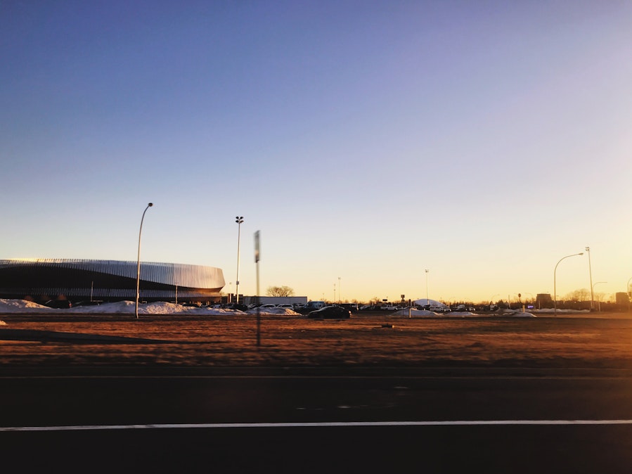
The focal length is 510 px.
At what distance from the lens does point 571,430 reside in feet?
20.2

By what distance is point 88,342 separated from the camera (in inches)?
764

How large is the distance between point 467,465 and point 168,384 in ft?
20.3

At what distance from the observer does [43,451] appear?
5.09 m

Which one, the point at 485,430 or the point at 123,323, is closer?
the point at 485,430

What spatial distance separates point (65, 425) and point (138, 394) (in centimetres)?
219

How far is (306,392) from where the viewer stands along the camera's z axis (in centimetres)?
859

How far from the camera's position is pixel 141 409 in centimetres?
708

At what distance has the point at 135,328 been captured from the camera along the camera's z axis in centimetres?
3094

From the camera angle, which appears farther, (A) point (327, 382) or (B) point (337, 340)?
(B) point (337, 340)

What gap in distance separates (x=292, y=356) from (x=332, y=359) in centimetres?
118

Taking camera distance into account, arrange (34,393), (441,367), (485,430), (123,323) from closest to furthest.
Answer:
(485,430), (34,393), (441,367), (123,323)

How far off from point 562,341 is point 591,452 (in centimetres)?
1797

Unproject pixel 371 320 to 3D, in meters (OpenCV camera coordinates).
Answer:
(5.20, 7.82, 47.46)

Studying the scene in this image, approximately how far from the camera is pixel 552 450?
5.31 meters

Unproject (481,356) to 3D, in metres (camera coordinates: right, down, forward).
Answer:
(4.81, 3.48, 14.76)

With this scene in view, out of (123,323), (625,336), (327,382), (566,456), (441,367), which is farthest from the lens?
(123,323)

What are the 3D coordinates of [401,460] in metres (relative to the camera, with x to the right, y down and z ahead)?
(0.83, 2.18, 4.94)

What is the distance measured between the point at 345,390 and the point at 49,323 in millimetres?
34529

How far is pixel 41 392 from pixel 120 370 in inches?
117

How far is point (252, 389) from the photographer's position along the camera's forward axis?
8859mm

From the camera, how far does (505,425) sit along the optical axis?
20.8 feet
